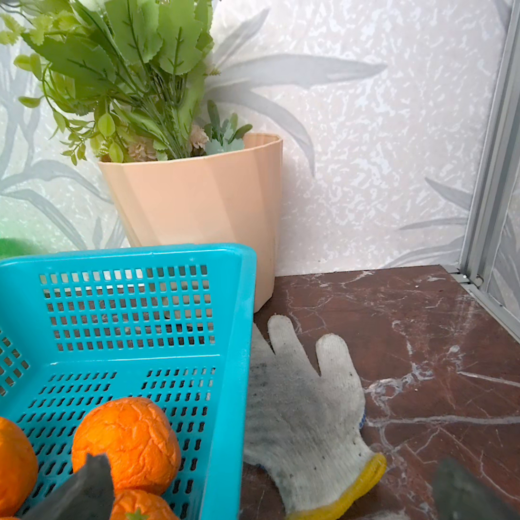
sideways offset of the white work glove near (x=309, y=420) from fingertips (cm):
3.1 right
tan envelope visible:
no
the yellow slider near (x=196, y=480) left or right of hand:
yellow slider not visible
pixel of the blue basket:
(x=138, y=254)
